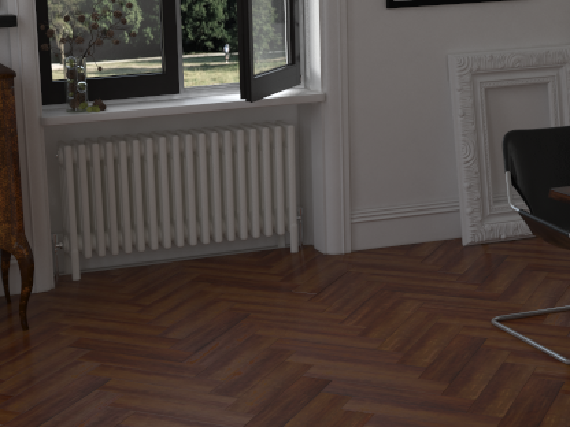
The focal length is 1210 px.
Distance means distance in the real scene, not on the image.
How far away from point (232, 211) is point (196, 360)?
1.63 m

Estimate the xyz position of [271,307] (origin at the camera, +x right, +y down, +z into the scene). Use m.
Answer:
(-0.07, 0.45, 5.87)

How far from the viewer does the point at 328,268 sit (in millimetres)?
6501

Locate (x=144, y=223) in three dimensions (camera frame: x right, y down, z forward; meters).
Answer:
(-0.77, 0.06, 6.63)

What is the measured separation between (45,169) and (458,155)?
7.55 feet

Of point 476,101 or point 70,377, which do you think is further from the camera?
point 476,101

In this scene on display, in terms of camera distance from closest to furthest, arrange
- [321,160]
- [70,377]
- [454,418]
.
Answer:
[454,418], [70,377], [321,160]

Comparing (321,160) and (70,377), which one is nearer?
(70,377)

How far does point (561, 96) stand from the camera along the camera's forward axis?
23.2 feet

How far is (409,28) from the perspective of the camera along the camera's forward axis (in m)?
6.71

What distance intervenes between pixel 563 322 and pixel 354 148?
5.50ft

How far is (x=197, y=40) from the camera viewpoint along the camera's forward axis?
975 cm

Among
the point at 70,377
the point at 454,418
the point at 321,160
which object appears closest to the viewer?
the point at 454,418

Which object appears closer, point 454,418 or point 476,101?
point 454,418

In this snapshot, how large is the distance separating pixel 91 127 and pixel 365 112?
1504 mm

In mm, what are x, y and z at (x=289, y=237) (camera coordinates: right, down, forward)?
(25, 138, 7089)

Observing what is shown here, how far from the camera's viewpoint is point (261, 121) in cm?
690

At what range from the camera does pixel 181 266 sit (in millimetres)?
6626

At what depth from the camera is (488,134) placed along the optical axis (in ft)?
23.1

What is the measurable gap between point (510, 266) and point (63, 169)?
240 centimetres

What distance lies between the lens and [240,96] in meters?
6.12

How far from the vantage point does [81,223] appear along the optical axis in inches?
253

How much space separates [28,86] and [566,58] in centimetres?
308
